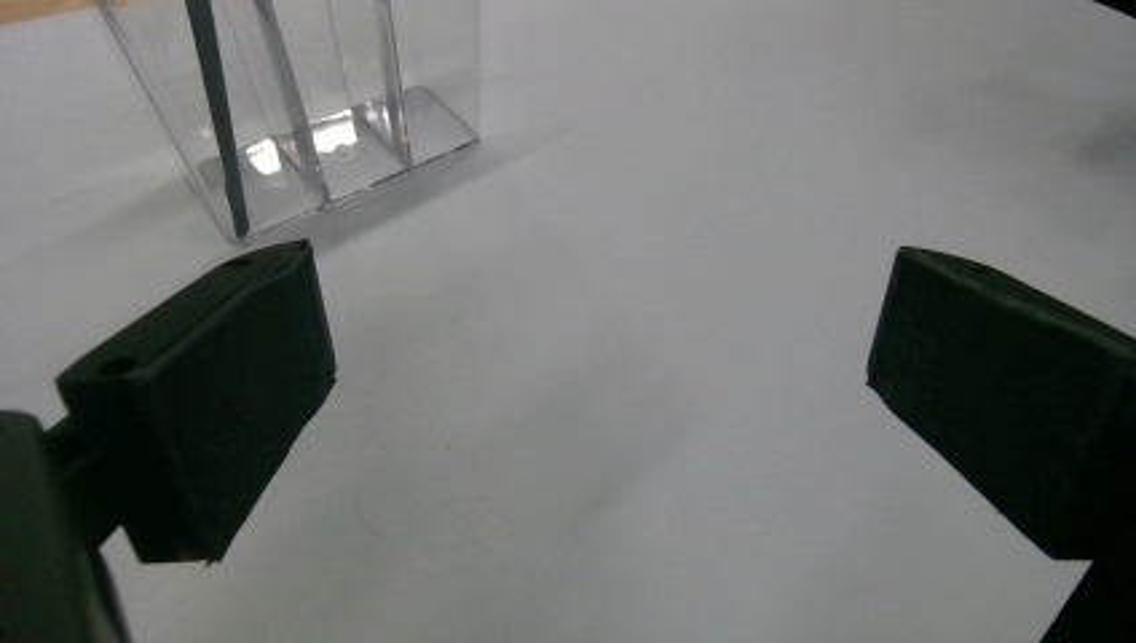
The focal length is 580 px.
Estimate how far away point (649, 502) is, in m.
0.194
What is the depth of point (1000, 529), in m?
0.201
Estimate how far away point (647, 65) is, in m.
0.350
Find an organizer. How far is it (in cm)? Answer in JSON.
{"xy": [314, 95], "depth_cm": 21.4}
